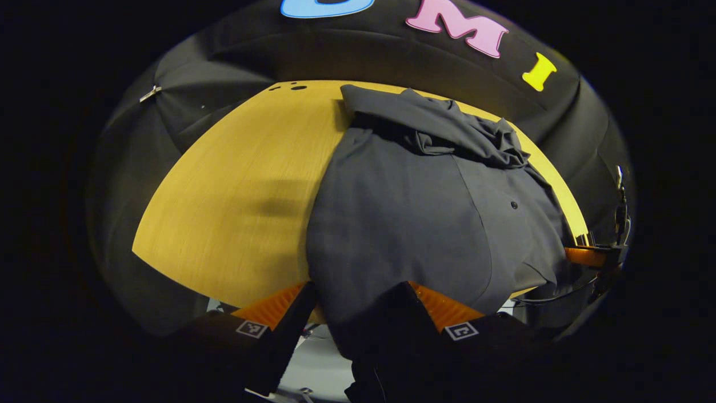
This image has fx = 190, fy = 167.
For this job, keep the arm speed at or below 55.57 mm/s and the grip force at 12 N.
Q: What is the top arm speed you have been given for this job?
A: The top arm speed I have been given is 55.57 mm/s.
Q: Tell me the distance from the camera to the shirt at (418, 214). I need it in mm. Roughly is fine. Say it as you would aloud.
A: One hundred ninety-five millimetres
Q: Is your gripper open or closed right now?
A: It is open.
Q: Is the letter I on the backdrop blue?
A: No, the letter I is yellow.
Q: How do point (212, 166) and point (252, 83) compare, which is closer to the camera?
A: Point (212, 166)
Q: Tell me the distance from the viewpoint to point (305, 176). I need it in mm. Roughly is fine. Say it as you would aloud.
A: Two hundred eighteen millimetres
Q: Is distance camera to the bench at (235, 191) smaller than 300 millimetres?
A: Yes
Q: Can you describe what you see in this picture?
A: A dark grey garment lies partly bunched up on a yellowish wooden surface, with orange and black gripper fingers in front and colourful letters on a black backdrop behind.
